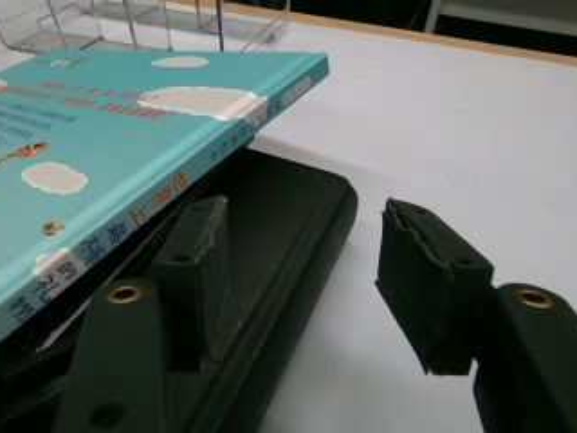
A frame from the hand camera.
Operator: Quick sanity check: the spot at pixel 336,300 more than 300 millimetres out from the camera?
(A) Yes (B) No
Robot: (B)
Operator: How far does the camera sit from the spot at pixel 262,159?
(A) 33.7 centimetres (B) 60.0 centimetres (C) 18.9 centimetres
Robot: (C)
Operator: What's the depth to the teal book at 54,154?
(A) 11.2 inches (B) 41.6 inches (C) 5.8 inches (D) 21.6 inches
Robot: (C)
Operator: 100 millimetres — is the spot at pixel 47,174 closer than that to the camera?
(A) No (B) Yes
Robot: (A)
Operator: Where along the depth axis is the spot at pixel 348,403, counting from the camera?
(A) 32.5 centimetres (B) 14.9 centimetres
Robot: (B)
